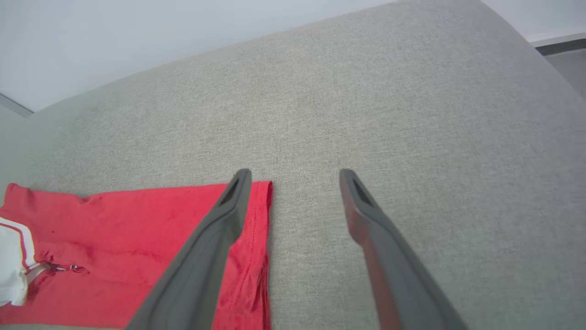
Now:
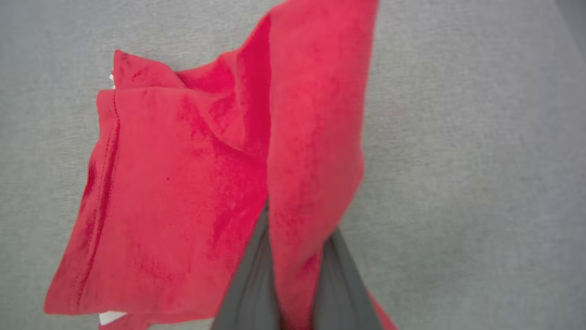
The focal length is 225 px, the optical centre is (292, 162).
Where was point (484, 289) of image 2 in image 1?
[530, 264]
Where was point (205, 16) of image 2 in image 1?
[290, 85]
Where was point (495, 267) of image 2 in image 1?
[536, 245]
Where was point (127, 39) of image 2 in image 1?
[239, 100]
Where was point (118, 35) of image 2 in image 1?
[232, 98]
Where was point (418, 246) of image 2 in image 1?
[464, 228]
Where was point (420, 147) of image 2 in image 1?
[452, 155]
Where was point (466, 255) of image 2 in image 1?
[507, 234]
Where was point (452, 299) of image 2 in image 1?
[502, 273]
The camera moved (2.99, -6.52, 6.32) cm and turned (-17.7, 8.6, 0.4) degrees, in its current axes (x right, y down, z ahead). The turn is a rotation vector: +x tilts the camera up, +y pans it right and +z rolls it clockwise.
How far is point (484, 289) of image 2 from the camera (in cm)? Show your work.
Same point in image 1: (530, 264)
Lens distortion: too large to triangulate
Estimated depth ~ 14.5 cm
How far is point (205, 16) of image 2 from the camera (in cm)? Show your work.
Same point in image 1: (290, 85)
Lens distortion: small
Without the rotation = (290, 85) rotated by (17.7, -8.6, -0.4) degrees = (251, -7)
Disparity in x = 251 - 205 = 46 px
Pixels from centre = 251 - 292 = -41 px
Depth = (focal length * move right - pixels from centre * move ahead) / disparity = (225 * 2.99 - (-41) * 6.32) / 46 = (672.75 - (-259.12)) / 46 = 931.87 / 46 = 20.3 cm
